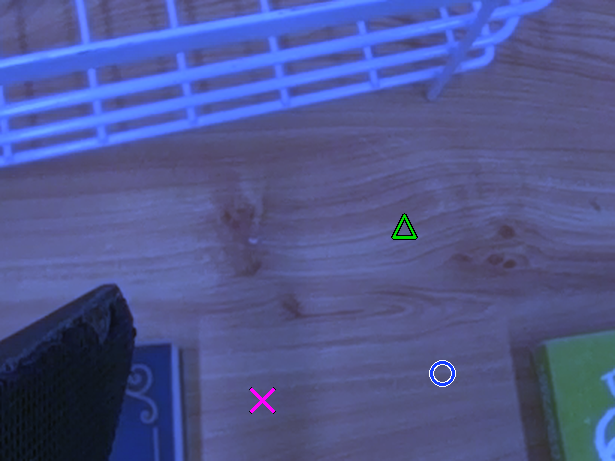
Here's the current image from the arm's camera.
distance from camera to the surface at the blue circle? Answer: ~12.7 inches.
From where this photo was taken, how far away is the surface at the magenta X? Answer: ~12.7 inches.
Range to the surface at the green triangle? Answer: ~13.2 inches.
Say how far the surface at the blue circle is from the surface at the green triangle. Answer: ~2.0 inches.
